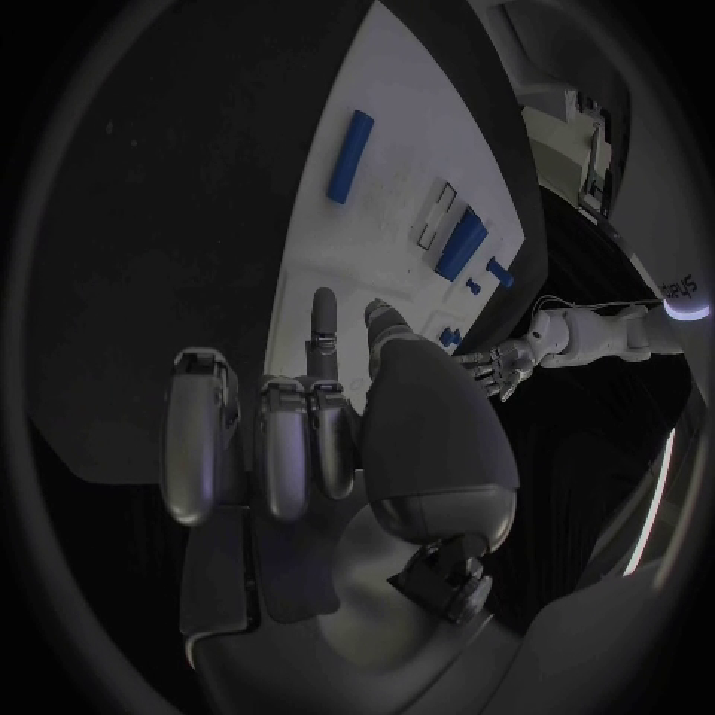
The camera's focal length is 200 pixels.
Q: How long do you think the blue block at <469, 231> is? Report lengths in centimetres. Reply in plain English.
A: My estimate is 6 cm.
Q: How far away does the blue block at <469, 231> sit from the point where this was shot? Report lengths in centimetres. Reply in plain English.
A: I'd estimate 17 cm.
